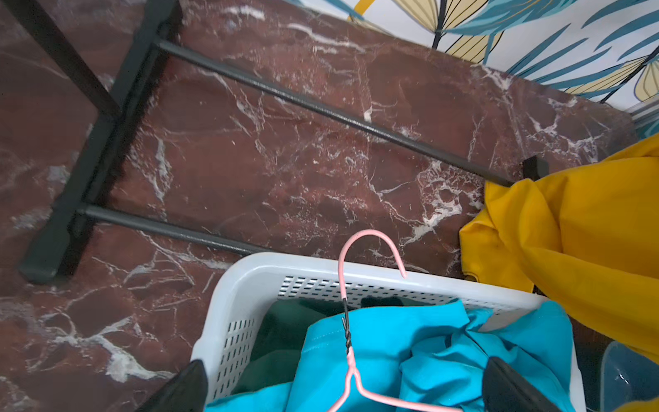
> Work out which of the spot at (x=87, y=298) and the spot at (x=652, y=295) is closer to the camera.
The spot at (x=652, y=295)
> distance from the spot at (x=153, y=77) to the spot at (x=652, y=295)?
About 50.5 centimetres
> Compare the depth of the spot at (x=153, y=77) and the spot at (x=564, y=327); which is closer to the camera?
The spot at (x=564, y=327)
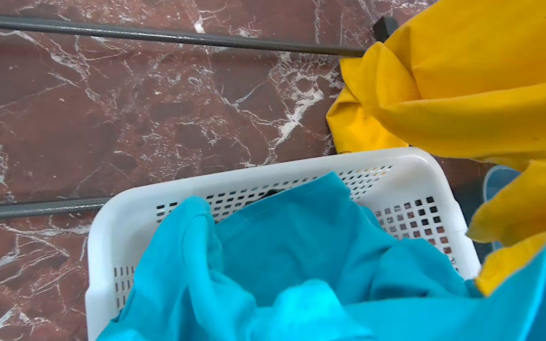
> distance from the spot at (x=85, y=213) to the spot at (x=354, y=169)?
About 27.6 centimetres
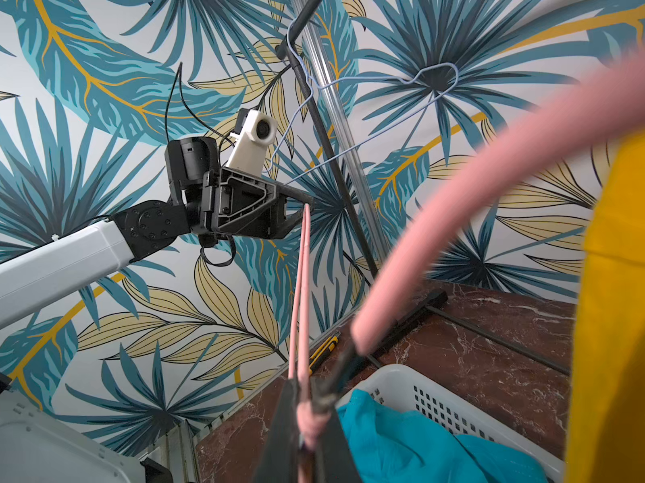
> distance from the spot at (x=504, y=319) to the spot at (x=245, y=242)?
About 61.1 centimetres
